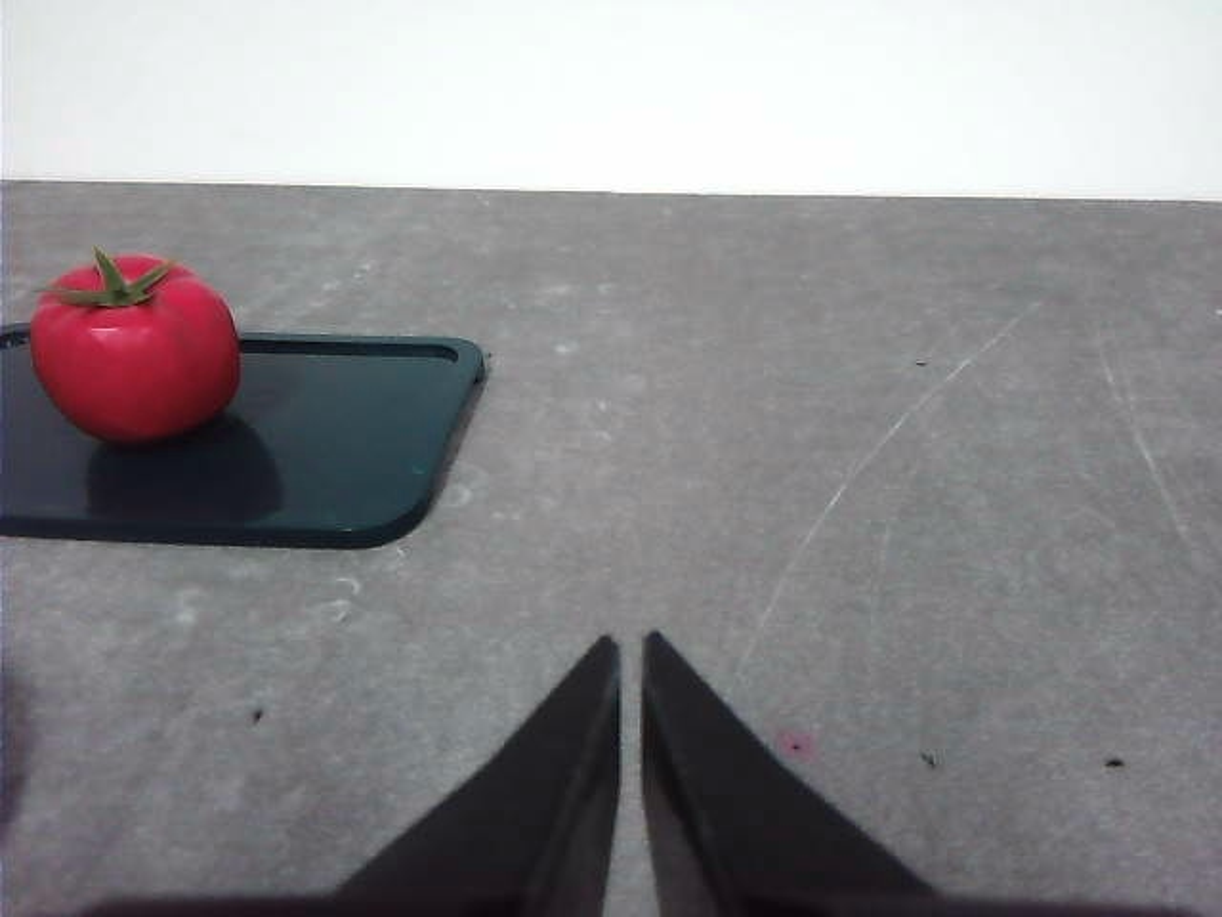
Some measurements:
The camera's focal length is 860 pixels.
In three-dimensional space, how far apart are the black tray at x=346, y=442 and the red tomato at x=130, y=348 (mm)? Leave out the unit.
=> 88
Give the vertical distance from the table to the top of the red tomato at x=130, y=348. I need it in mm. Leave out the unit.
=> 70
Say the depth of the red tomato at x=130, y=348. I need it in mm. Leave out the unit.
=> 335
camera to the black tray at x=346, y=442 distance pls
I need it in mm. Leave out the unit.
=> 374
